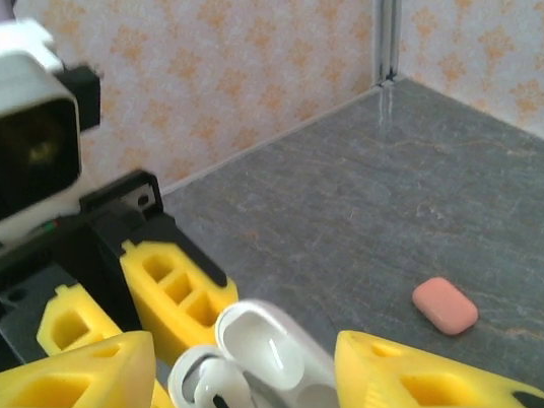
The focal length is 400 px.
In the wrist camera image, the vertical offset of the earbud at [224, 403] from the gripper's pointing line is 2 cm down.
The earbud at [224, 403] has a depth from the camera of 11 cm.
